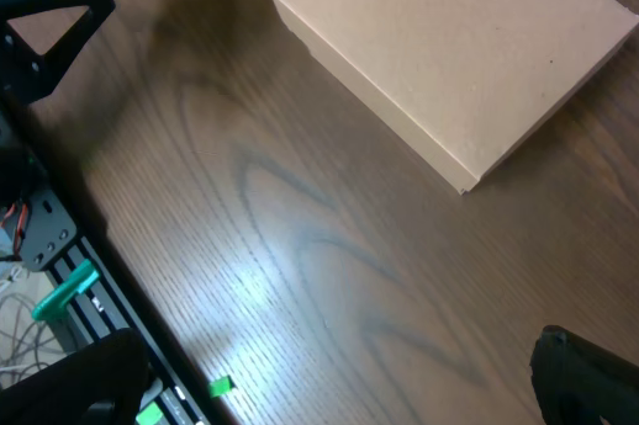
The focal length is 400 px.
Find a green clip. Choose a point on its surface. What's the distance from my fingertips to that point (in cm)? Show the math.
Where the fingertips would meet: pixel (333, 359), depth ≈ 9.5 cm
Green clip: pixel (51, 307), depth ≈ 38.1 cm
Forward = object depth - fingertip depth = 38.1 - 9.5 = 28.6 cm
Right of the fingertips ≈ -27.2 cm
Down from the fingertips ≈ 5.7 cm
Straight-line distance = √(forward² + right² + down²) = √(28.6² + (-27.2)² + 5.7²) = 39.9 cm
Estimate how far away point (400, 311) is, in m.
0.345
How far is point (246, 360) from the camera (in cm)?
36.9
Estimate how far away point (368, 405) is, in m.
0.344
